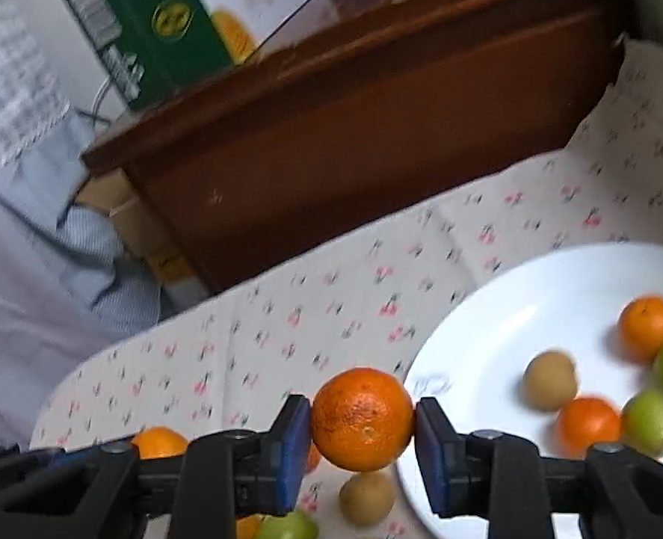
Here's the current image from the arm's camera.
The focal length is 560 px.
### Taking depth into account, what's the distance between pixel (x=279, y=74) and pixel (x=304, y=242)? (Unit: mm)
170

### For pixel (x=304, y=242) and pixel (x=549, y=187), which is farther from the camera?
pixel (x=304, y=242)

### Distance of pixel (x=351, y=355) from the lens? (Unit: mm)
364

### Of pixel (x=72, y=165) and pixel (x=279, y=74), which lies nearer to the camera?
pixel (x=279, y=74)

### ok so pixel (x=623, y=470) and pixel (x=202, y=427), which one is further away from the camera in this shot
pixel (x=202, y=427)

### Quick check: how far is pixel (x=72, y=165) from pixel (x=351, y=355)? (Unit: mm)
543

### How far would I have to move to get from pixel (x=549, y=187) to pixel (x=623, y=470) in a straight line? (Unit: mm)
357

